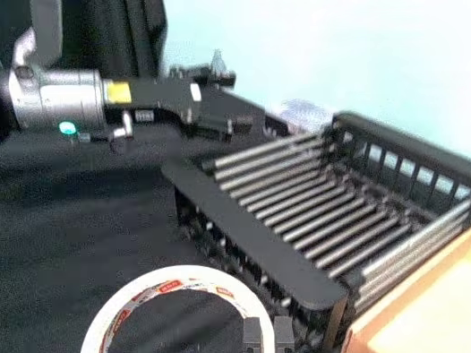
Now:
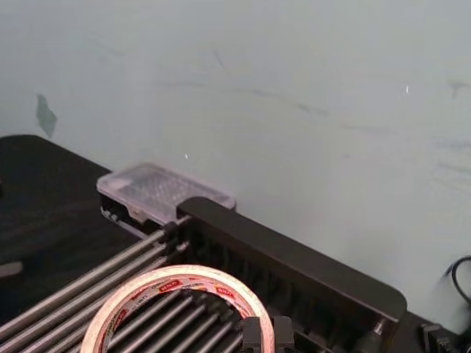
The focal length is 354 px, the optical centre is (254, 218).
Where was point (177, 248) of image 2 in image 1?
[329, 147]
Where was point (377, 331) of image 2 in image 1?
out of view
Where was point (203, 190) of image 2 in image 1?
hidden
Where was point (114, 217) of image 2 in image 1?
[274, 132]
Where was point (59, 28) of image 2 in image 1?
out of view
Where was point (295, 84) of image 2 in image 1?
[440, 26]
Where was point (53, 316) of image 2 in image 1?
[256, 163]
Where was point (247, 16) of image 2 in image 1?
out of view
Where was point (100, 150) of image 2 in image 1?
[258, 91]
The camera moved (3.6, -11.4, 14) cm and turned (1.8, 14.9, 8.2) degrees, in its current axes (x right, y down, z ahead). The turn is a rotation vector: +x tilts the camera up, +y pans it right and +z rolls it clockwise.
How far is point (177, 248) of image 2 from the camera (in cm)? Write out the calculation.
Same point in image 1: (329, 147)
Lens distortion: small
Corrected for the turn = (329, 147) rotated by (-1.8, -14.9, -8.2) degrees = (226, 156)
Parallax in y = 156 - 248 = -92 px
Pixels from centre = 156 - 218 = -62 px
Depth = (focal length * move down - pixels from centre * move ahead) / parallax = (354 * (-11.4) - (-62) * 14) / (-92) = (-4035.6 - (-868)) / (-92) = -3167.6 / (-92) = 34.4 cm
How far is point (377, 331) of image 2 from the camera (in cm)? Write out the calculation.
Same point in image 1: out of view, so can't triangulate
Estimated depth ≈ 23.8 cm
